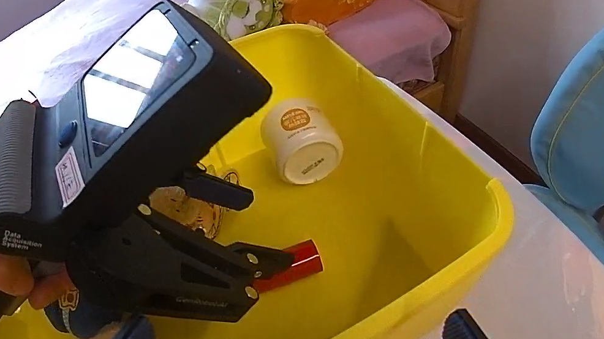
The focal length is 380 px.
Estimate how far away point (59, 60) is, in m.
1.063
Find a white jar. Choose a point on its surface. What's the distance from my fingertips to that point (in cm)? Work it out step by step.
Where the fingertips would meet: pixel (305, 315), depth ≈ 12.9 cm
White jar: pixel (302, 139), depth ≈ 28.1 cm
Ahead = object depth - fingertip depth = 28.1 - 12.9 = 15.2 cm
Right of the fingertips ≈ -0.1 cm
Down from the fingertips ≈ -9.1 cm
Total distance = sqrt(ahead^2 + right^2 + down^2) = sqrt(15.2^2 + (-0.1)^2 + (-9.1)^2) = 17.7 cm
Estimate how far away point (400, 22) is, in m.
0.870
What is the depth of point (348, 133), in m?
0.288
